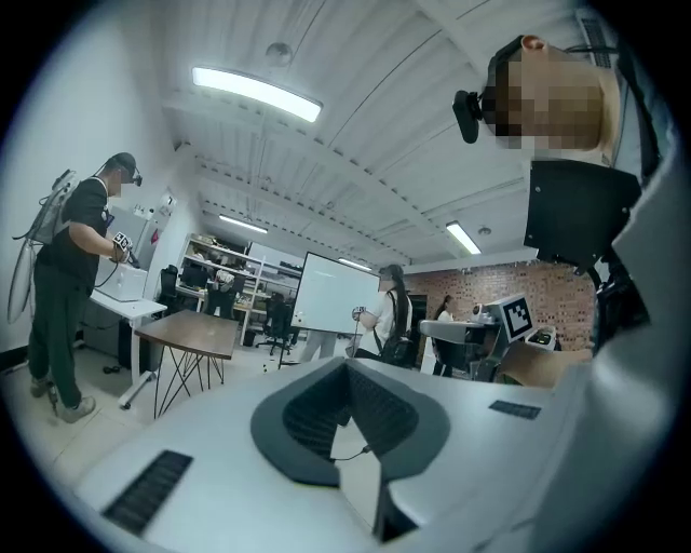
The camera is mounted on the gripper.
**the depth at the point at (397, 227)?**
Somewhere near 4.94 m.

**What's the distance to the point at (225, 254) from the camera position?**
Its depth is about 5.55 m.

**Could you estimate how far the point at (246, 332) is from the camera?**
Close to 4.15 m.

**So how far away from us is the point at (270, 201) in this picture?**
It's roughly 4.21 m from the lens.

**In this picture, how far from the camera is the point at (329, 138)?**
The camera is 2.42 m from the point at (329, 138).

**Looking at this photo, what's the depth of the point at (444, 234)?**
The camera is 4.63 m from the point at (444, 234).

